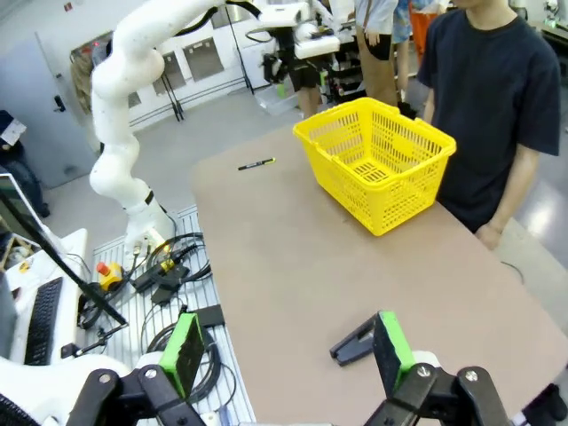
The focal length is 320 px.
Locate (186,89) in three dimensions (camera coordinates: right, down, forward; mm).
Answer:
(-1348, -1829, 4084)

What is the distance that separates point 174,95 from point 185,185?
2.019m

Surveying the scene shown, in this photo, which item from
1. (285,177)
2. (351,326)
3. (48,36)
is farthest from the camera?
(48,36)

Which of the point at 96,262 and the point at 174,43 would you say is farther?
the point at 174,43

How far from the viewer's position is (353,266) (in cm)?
69.4

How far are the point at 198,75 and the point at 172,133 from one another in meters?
0.975

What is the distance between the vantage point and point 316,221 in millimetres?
823

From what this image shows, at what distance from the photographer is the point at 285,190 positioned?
3.103ft

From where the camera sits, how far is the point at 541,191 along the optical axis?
5.931 feet

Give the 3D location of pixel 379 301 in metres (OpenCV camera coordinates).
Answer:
(0.192, 0.162, 0.617)

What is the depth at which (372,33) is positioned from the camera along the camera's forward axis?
5.757 ft

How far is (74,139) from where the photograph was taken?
3282 mm

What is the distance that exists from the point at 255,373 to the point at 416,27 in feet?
9.668

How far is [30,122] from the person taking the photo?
9.579 feet

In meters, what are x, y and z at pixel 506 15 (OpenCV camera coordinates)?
(0.503, -0.465, 0.491)

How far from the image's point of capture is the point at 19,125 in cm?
280.5

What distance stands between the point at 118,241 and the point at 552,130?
1.482 m

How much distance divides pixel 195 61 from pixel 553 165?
14.026 feet

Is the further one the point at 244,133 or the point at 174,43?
the point at 174,43

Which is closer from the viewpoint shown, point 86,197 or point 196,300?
point 196,300

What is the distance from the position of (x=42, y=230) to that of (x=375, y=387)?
106.3 cm

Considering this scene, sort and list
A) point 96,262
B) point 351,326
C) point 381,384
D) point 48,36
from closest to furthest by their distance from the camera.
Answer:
point 381,384
point 351,326
point 96,262
point 48,36

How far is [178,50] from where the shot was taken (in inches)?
146.66
